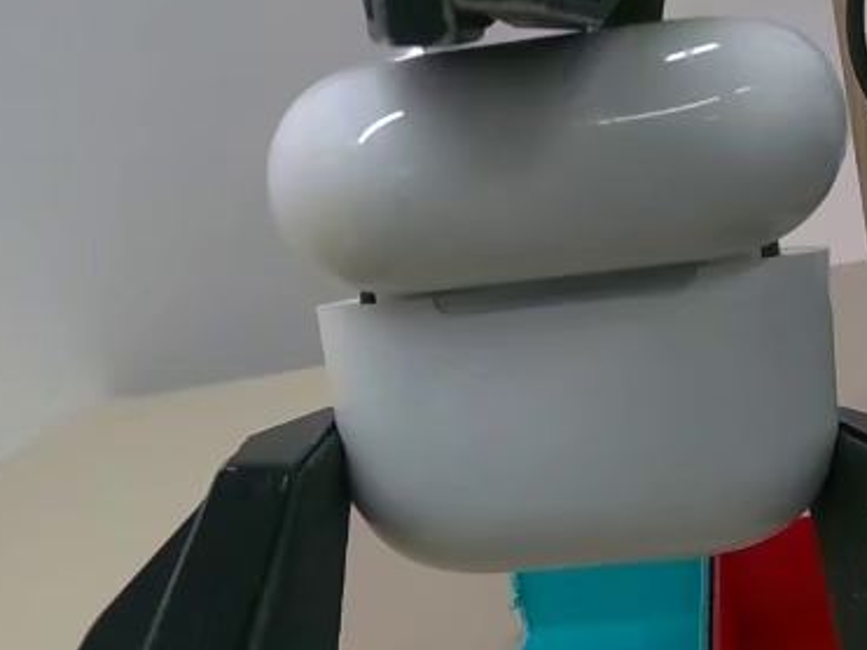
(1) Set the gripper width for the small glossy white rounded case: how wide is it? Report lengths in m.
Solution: Best guess: 0.047m.
